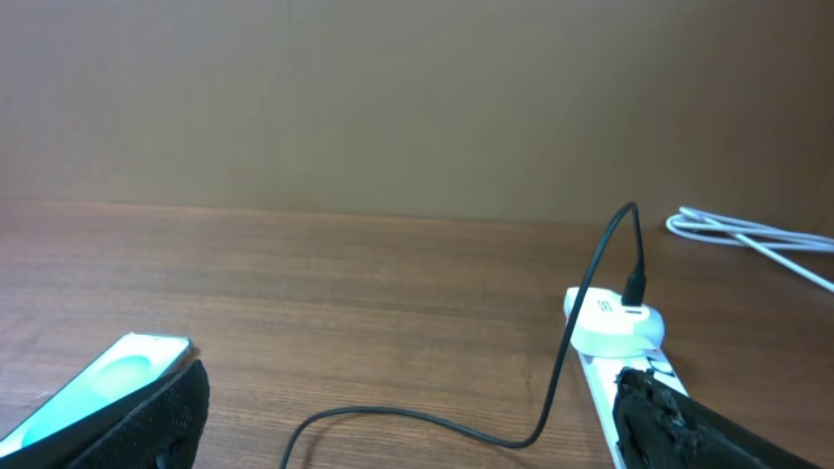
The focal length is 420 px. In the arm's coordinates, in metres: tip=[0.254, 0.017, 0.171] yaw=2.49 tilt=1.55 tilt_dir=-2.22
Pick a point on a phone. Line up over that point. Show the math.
Phone: pixel (106, 378)
Where the gripper would land: below the picture
Offset right in the picture ≈ -0.240 m
Offset up in the picture ≈ 0.176 m
Picture right, in the arm's axes = (cos(yaw), sin(yaw)) = (cos(2.49), sin(2.49)) = (-0.795, 0.606)
Picture up, in the arm's axes = (-sin(yaw), cos(yaw)) = (-0.606, -0.795)
Move = offset right × picture right + offset up × picture up = -0.240 × (-0.795, 0.606) + 0.176 × (-0.606, -0.795) = (0.084, -0.285) m
Target = tip + move = (0.254, 0.017) + (0.084, -0.285) = (0.338, -0.268) m
Distance to move = √(0.084² + (-0.285)²) = 0.297 m
Lined up to begin with (within 0.02 m)? 0.297 ≥ 0.02, so no
